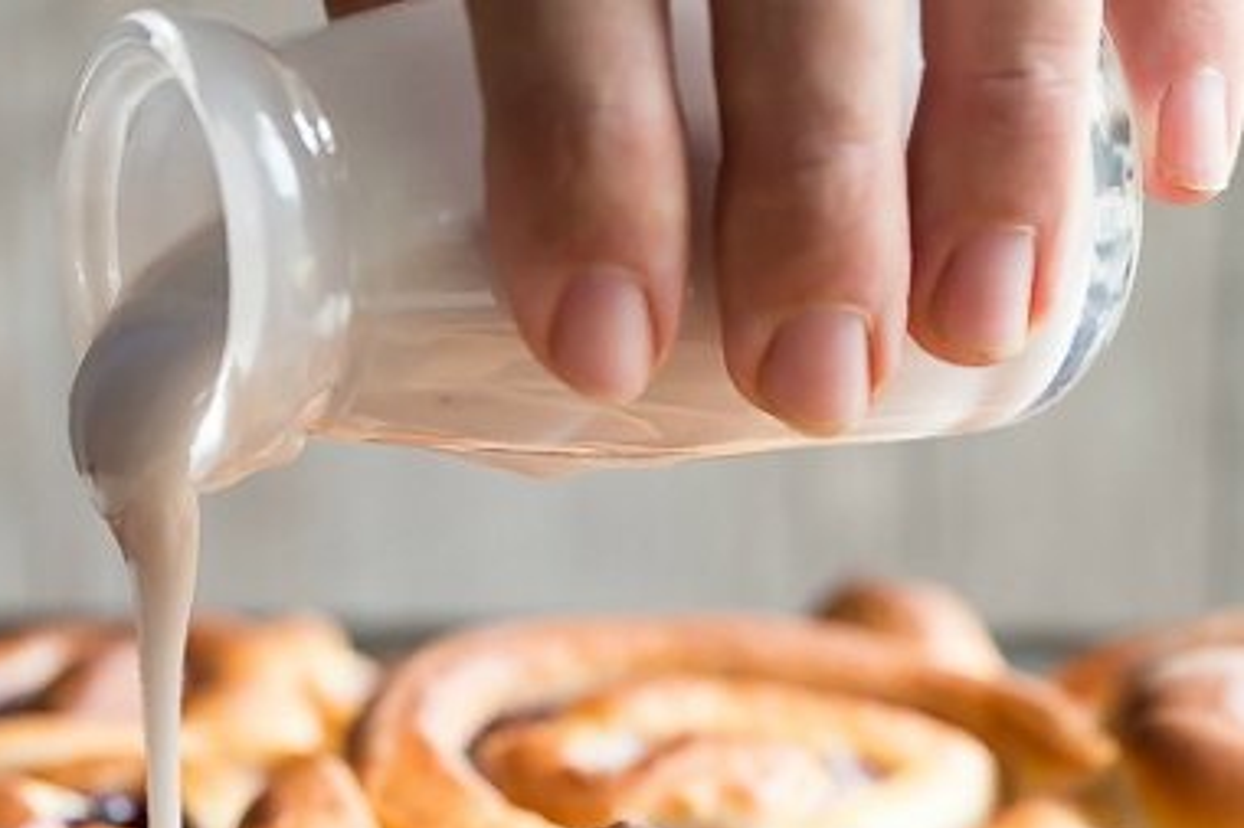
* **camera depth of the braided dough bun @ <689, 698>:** 59 cm
